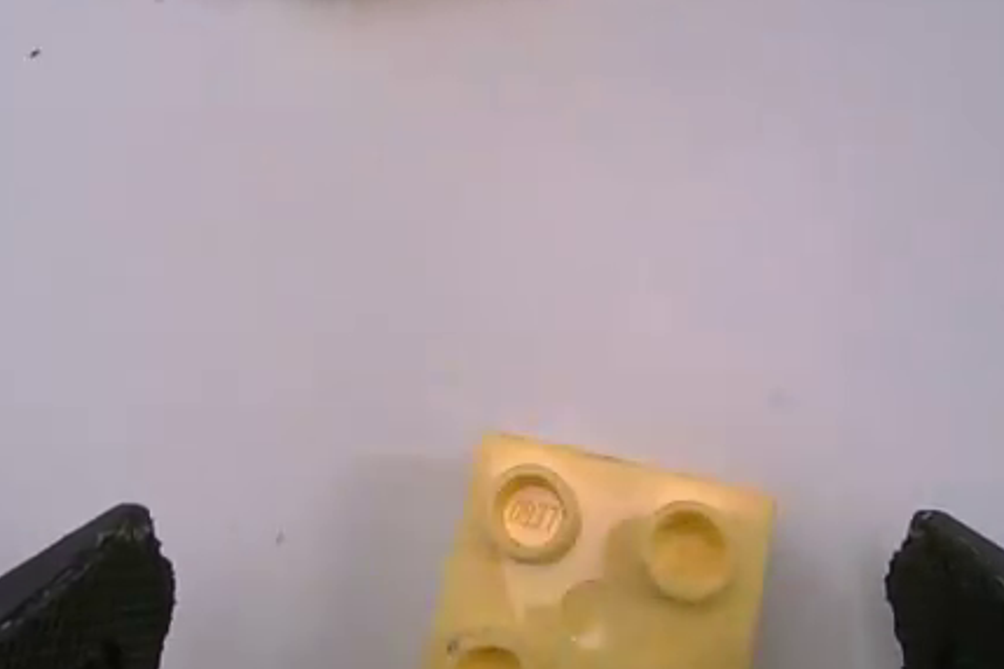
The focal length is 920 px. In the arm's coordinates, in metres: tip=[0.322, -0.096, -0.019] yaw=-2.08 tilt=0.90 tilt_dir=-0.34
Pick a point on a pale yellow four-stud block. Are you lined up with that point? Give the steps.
Pale yellow four-stud block: pixel (600, 618)
Where the gripper would land if it went straight down: (525, 560)
Error right in the image ≈ 0.008 m
Error up in the image ≈ -0.006 m
Image right, in the arm's axes = (cos(yaw), sin(yaw)) = (cos(-2.08), sin(-2.08)) = (-0.487, -0.873)
Image up, in the arm's axes = (-sin(yaw), cos(yaw)) = (0.873, -0.487)
Move = error right * image right + error up * image up = 0.008 * (-0.487, -0.873) + (-0.006) * (0.873, -0.487) = (-0.009, -0.004) m
Target = tip + move = (0.322, -0.096) + (-0.009, -0.004) = (0.313, -0.100) m
Length of the move = sqrt((-0.009)^2 + (-0.004)^2) = 0.010 m
Lined up (within 0.02 m)? 0.010 < 0.02, so yes
